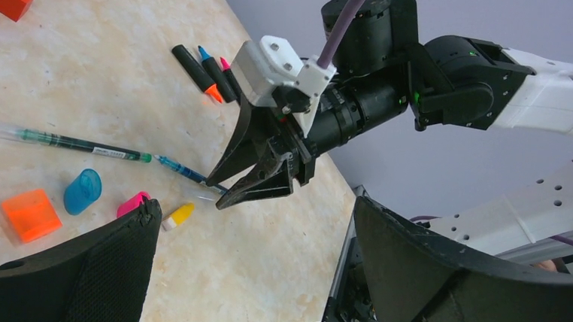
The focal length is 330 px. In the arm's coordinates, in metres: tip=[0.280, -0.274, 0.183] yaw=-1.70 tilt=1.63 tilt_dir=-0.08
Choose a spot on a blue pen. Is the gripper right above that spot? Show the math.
Blue pen: pixel (166, 162)
Going straight down, the gripper lands at: (95, 304)
Offset right in the picture ≈ 0.019 m
Offset up in the picture ≈ 0.151 m
Picture right, in the arm's axes = (cos(yaw), sin(yaw)) = (cos(-1.70), sin(-1.70)) = (-0.129, -0.992)
Picture up, in the arm's axes = (-sin(yaw), cos(yaw)) = (0.992, -0.129)
Move = offset right · picture right + offset up · picture up = 0.019 · (-0.129, -0.992) + 0.151 · (0.992, -0.129) = (0.147, -0.038) m
Goal = tip + move = (0.280, -0.274) + (0.147, -0.038) = (0.427, -0.312) m
Length of the move = √(0.147² + (-0.038)²) = 0.152 m
Lined up (within 0.02 m)? 0.152 ≥ 0.02, so no
